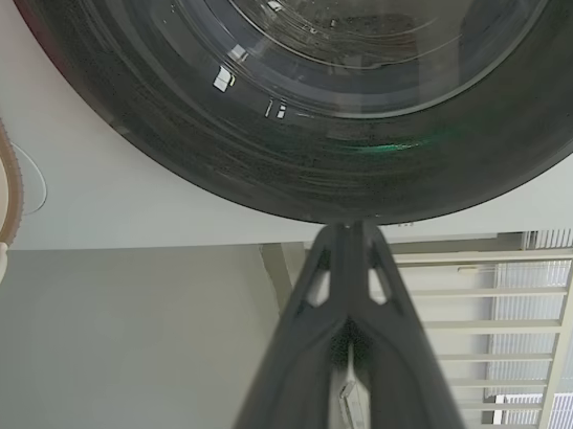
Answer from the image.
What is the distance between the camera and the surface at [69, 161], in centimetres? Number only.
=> 51.3
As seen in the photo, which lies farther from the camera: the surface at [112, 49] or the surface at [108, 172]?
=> surface at [108, 172]
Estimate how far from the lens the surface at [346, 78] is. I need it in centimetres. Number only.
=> 44.1
